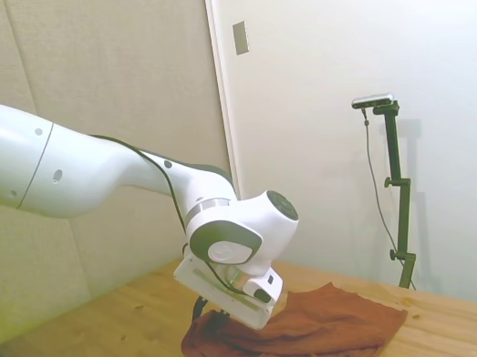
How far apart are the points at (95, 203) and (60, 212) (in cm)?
3.9
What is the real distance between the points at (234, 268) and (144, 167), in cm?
22.0
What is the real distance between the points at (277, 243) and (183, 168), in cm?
19.6
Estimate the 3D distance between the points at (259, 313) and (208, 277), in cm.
11.6
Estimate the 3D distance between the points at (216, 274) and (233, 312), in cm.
8.7
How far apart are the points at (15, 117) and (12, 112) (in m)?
0.008
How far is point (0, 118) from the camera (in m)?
0.373
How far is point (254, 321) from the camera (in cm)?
67.6
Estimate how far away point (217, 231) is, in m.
0.518
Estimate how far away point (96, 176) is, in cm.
41.8
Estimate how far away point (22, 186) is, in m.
0.384
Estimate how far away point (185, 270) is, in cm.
66.8
